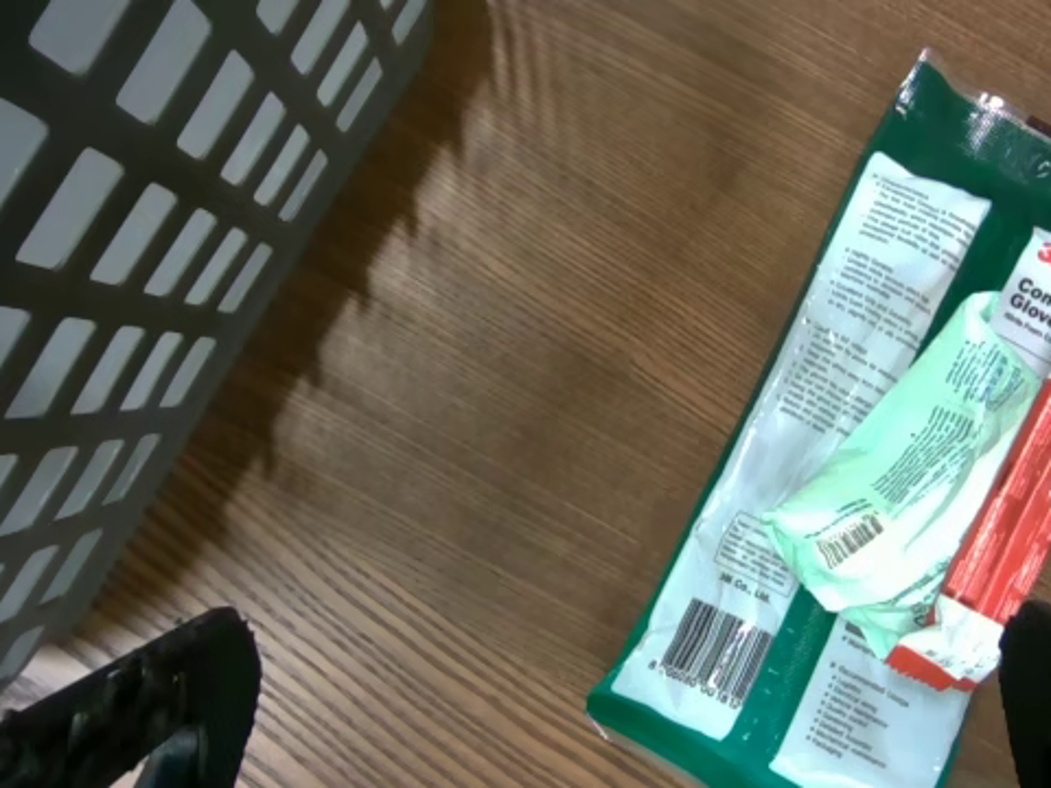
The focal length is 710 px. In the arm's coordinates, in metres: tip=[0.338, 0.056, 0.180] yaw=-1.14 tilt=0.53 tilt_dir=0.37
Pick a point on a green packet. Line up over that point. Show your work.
Green packet: pixel (747, 690)
Where the gripper would land: (612, 515)
Error right in the picture ≈ 0.052 m
Error up in the picture ≈ -0.065 m
Picture right, in the arm's axes = (cos(yaw), sin(yaw)) = (cos(-1.14), sin(-1.14)) = (0.418, -0.909)
Picture up, in the arm's axes = (-sin(yaw), cos(yaw)) = (0.909, 0.418)
Move = error right × picture right + error up × picture up = 0.052 × (0.418, -0.909) + (-0.065) × (0.909, 0.418) = (-0.037, -0.074) m
Goal = tip + move = (0.338, 0.056) + (-0.037, -0.074) = (0.301, -0.018) m
Distance to move = √((-0.037)² + (-0.074)²) = 0.083 m
Lined up already (within 0.02 m)? 0.083 ≥ 0.02, so no
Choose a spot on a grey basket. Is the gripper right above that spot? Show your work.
Grey basket: pixel (154, 128)
Where the gripper would land: (612, 515)
Error right in the picture ≈ -0.112 m
Error up in the picture ≈ 0.102 m
Picture right, in the arm's axes = (cos(yaw), sin(yaw)) = (cos(-1.14), sin(-1.14)) = (0.418, -0.909)
Picture up, in the arm's axes = (-sin(yaw), cos(yaw)) = (0.909, 0.418)
Move = error right × picture right + error up × picture up = -0.112 × (0.418, -0.909) + 0.102 × (0.909, 0.418) = (0.046, 0.144) m
Goal = tip + move = (0.338, 0.056) + (0.046, 0.144) = (0.384, 0.200) m
Distance to move = √(0.046² + 0.144²) = 0.151 m
Lined up (within 0.02 m)? 0.151 ≥ 0.02, so no
